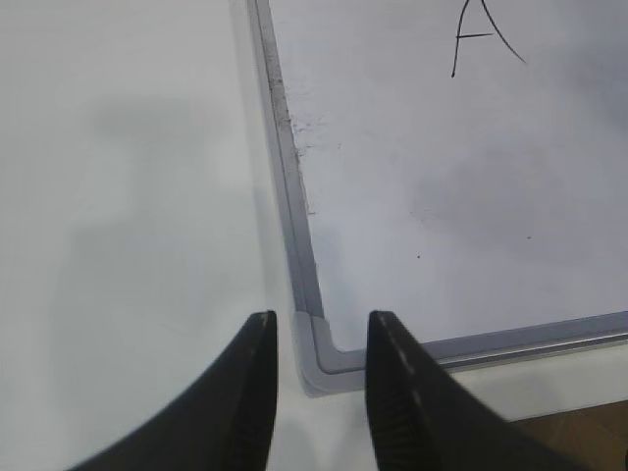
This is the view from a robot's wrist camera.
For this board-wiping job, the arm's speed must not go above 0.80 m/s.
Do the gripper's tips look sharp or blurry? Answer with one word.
Blurry
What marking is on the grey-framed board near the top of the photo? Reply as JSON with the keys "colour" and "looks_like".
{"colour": "black", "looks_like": "part of a letter A"}
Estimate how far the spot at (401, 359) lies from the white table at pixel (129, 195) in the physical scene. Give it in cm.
around 27.9 centimeters
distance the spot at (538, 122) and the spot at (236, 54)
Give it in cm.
around 23.7 centimeters
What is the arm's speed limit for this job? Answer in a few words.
0.80 m/s
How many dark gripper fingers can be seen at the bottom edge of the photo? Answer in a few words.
Two fingers
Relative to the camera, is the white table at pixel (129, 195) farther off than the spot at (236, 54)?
no
